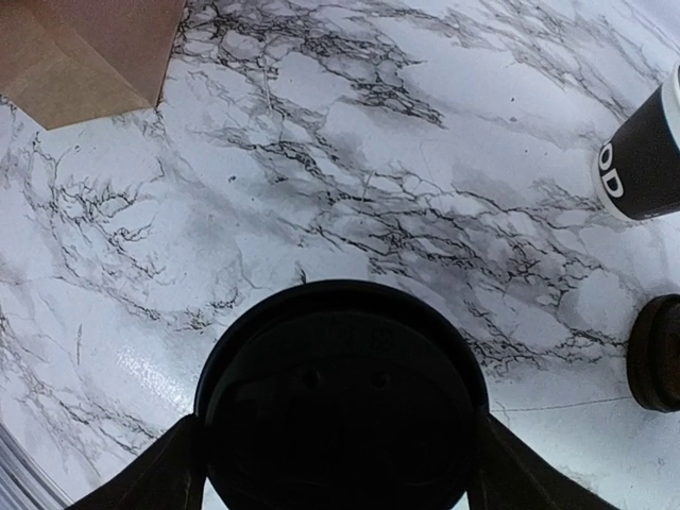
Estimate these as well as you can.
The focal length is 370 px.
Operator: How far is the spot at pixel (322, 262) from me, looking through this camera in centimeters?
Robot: 21.5
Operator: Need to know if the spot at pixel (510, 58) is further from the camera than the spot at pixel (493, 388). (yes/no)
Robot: Yes.
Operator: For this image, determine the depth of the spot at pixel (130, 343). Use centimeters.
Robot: 20.9
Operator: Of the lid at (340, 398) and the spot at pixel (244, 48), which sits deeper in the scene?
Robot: spot at pixel (244, 48)
